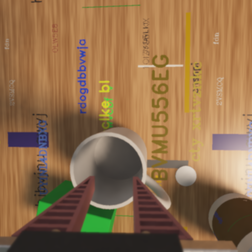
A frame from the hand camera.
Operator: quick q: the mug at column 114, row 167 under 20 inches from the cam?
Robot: yes
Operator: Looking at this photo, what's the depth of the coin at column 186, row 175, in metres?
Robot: 0.260 metres
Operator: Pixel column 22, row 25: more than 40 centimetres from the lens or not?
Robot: no
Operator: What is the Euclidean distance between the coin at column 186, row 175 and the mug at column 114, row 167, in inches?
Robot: 3.4 inches
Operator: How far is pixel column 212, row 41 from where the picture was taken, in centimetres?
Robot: 25.1 centimetres
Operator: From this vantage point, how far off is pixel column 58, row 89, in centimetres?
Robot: 27.2 centimetres
